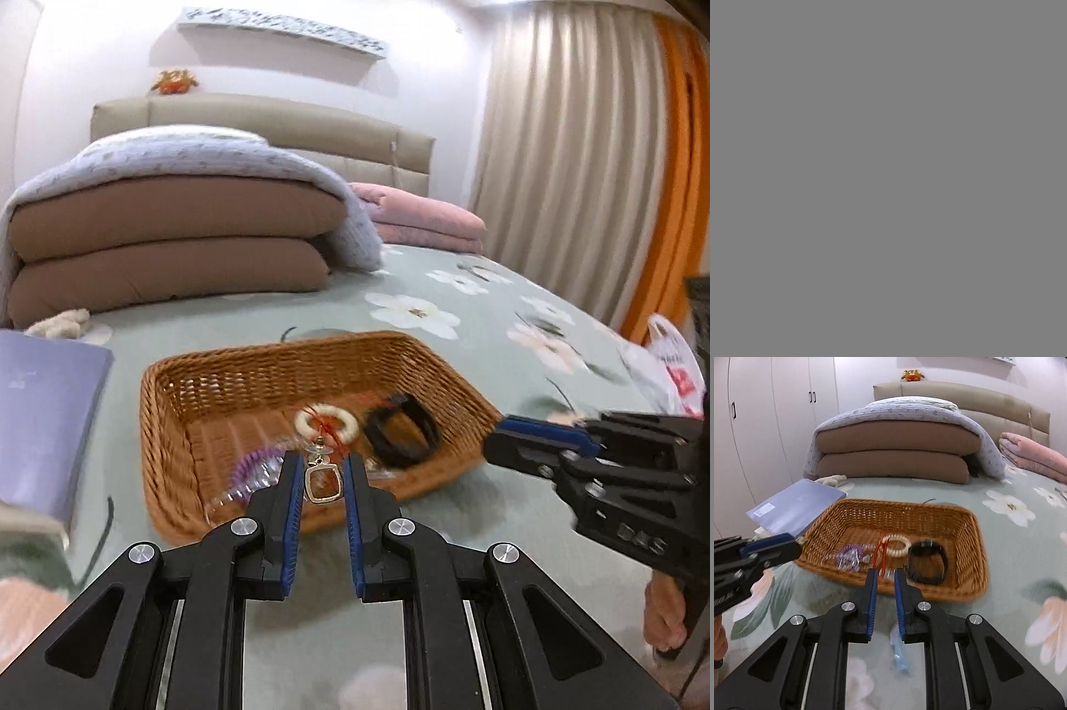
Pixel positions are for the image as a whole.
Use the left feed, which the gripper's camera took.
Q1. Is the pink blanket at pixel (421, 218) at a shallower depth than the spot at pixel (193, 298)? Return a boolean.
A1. false

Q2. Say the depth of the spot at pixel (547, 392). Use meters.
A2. 0.481 meters

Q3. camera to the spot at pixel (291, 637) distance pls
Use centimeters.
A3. 15.2 centimeters

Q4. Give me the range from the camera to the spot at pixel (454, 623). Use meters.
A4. 0.043 meters

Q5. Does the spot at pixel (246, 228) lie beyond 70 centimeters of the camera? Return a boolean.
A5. false

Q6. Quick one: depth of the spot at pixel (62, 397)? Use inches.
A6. 9.4 inches

